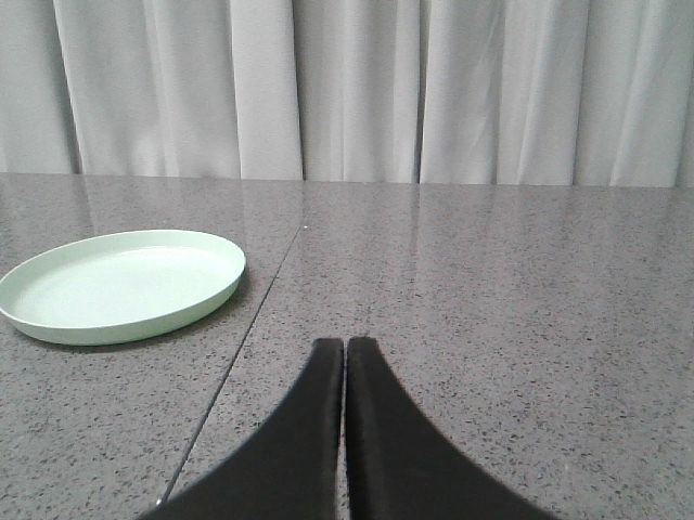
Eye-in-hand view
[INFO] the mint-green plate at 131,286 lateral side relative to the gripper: left
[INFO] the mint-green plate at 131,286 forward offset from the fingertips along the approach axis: 30 centimetres
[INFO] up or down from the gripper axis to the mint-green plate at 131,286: down
